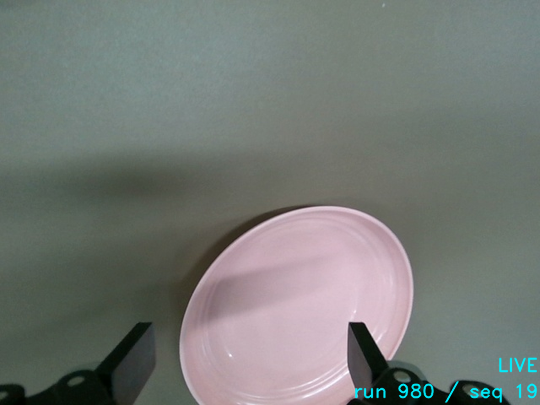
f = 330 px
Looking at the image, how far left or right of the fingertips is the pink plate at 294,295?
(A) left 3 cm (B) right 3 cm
B

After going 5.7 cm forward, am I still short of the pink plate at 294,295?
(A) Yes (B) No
A

